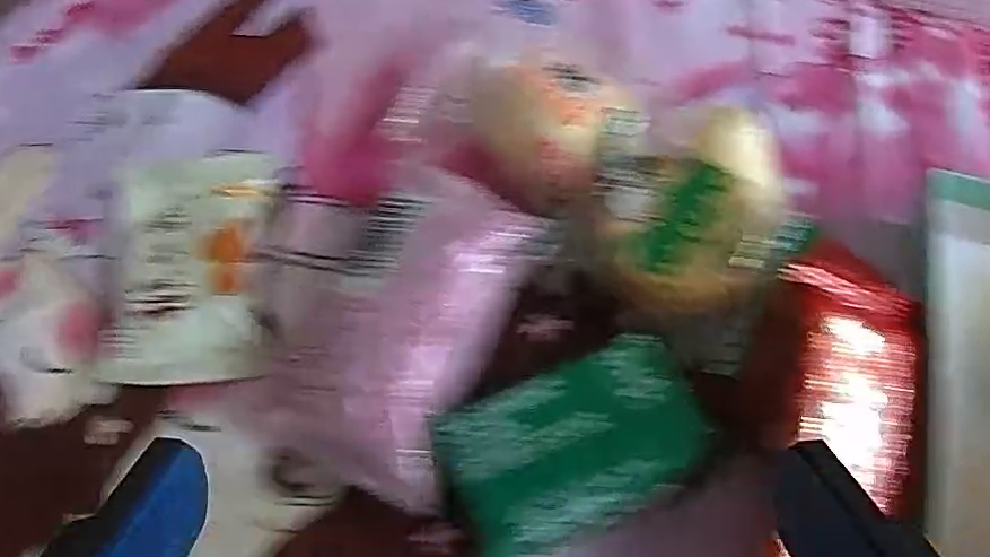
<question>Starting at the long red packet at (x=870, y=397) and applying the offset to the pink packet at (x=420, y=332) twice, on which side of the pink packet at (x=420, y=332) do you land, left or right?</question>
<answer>left</answer>
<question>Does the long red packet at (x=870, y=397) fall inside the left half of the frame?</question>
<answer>no</answer>
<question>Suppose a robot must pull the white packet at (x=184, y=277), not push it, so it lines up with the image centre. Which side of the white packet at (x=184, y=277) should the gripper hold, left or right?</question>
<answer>right</answer>
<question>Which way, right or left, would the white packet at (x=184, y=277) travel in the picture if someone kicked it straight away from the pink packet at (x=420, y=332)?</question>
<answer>left</answer>
